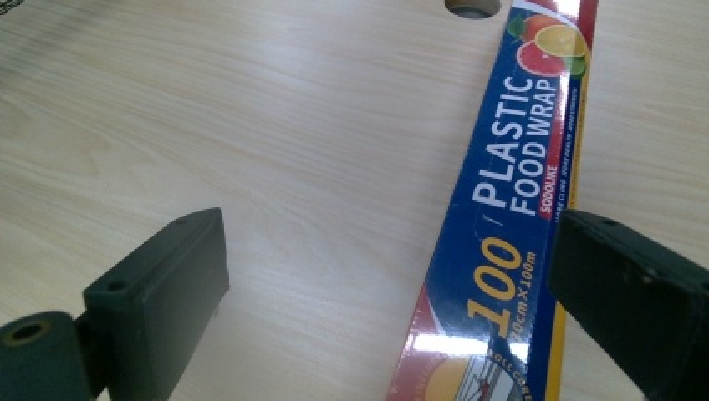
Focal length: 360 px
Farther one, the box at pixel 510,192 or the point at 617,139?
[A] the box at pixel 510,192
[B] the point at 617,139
B
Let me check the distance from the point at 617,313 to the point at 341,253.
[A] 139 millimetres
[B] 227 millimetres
A
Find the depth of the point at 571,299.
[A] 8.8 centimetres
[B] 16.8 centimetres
A
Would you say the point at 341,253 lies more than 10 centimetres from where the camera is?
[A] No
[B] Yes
B
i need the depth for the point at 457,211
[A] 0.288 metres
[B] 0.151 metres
B
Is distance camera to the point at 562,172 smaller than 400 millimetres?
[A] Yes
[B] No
A
